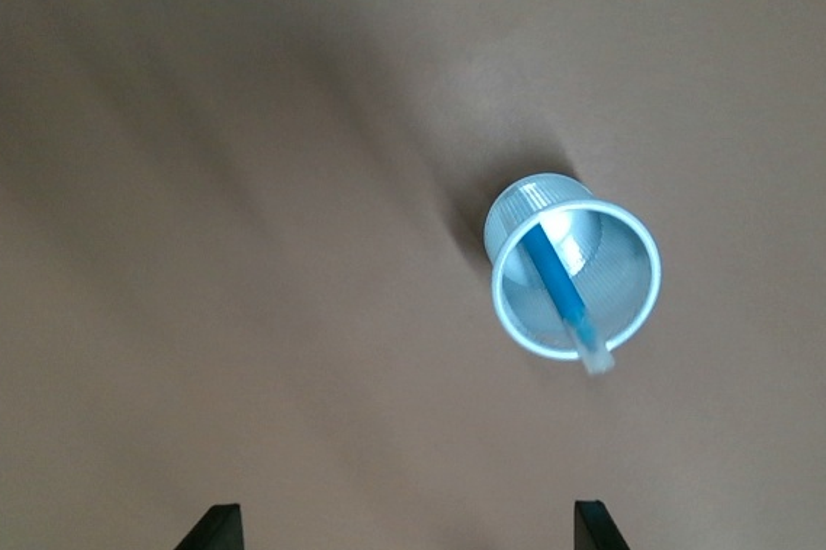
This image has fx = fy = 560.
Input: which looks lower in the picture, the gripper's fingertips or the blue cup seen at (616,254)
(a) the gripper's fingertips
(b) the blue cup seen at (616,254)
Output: (a) the gripper's fingertips
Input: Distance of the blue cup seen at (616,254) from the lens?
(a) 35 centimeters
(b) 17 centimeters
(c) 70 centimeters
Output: (a) 35 centimeters
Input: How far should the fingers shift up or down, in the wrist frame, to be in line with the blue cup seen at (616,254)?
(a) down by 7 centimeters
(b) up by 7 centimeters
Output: (b) up by 7 centimeters
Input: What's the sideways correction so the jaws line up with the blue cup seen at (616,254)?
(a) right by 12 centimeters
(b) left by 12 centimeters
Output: (a) right by 12 centimeters
